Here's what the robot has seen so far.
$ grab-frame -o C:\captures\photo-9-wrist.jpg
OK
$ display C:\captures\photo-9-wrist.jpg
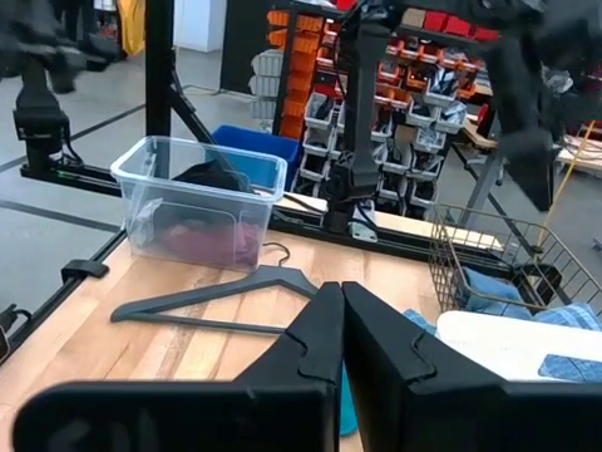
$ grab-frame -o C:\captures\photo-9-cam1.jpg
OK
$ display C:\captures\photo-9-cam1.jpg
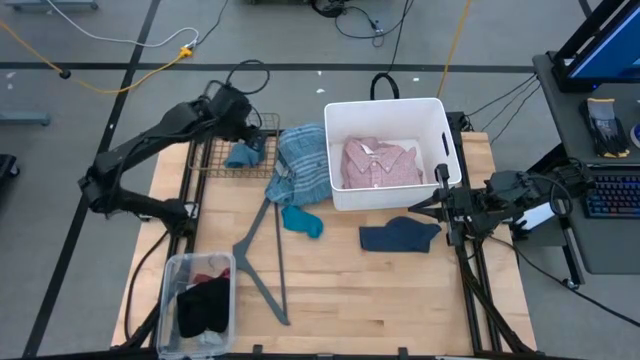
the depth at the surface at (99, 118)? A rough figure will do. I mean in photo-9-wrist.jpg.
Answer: 408 cm.
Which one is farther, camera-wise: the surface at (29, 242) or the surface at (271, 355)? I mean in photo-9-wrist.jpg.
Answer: The surface at (29, 242).
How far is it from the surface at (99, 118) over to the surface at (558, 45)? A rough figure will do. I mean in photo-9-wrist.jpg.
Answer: 442 cm.
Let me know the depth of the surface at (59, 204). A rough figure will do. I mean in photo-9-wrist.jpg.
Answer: 268 cm.
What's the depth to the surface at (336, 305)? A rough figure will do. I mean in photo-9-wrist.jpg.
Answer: 9 cm.
